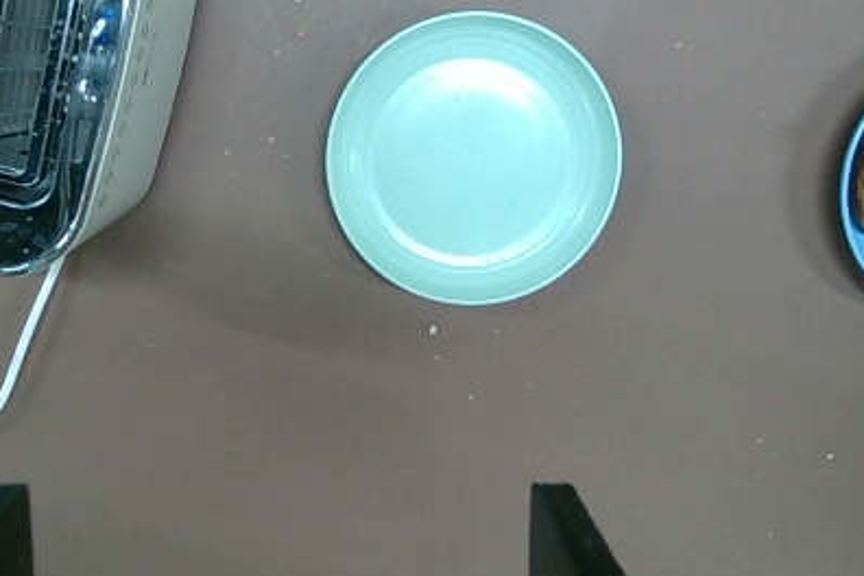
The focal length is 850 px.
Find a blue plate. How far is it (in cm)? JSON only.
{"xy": [472, 156], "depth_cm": 58.4}
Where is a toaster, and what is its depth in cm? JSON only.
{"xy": [36, 145], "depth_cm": 40.8}
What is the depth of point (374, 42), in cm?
58.1
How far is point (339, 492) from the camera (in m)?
0.624
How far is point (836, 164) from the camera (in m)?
0.593
